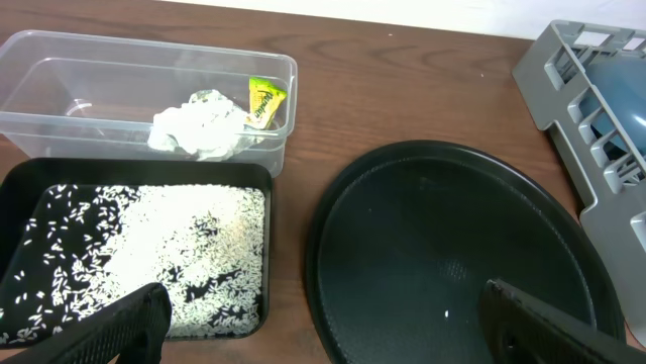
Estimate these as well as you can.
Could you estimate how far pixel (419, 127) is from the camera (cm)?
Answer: Its depth is about 50.7 centimeters.
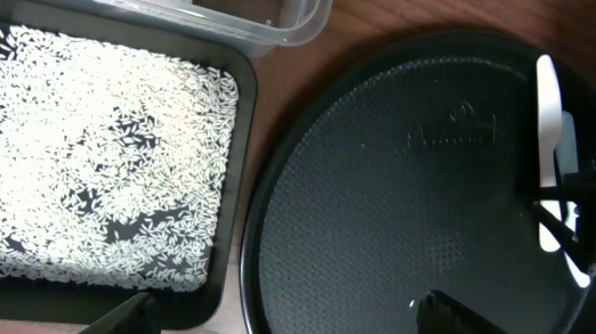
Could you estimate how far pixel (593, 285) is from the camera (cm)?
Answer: Its depth is about 35.9 centimeters.
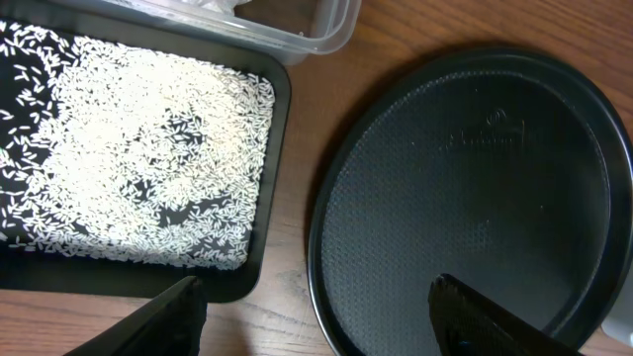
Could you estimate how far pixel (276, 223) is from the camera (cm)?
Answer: Its depth is about 28.5 centimeters.
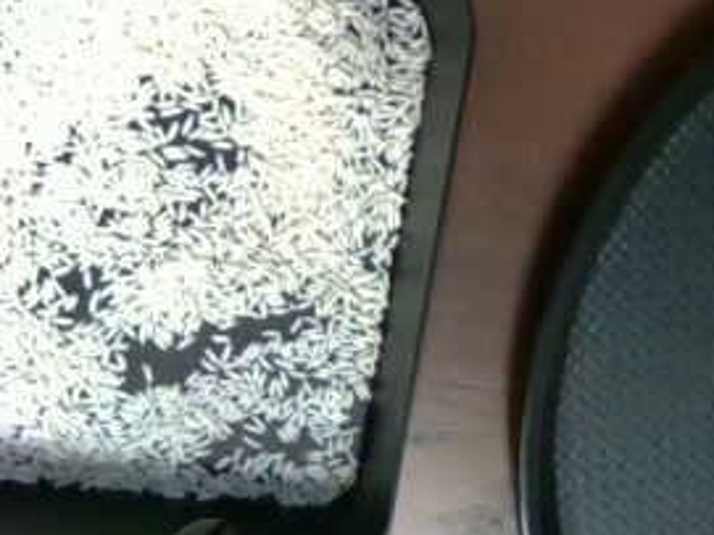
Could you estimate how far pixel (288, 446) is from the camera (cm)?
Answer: Its depth is about 28.6 centimeters.
